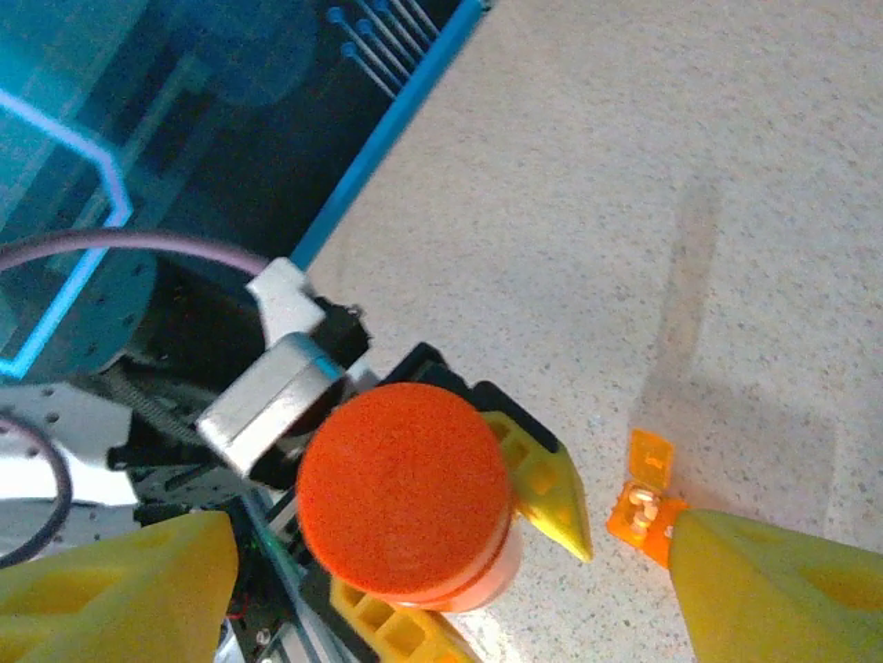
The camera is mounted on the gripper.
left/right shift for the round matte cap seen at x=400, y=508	left by 0.01 metres
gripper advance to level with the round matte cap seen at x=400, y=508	0.02 metres
